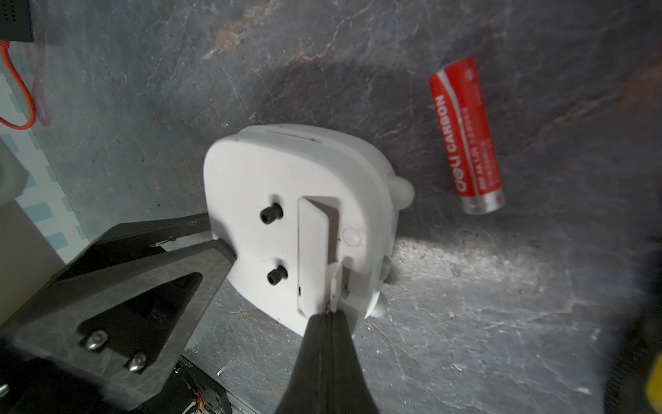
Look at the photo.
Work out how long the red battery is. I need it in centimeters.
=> 4.7 centimeters
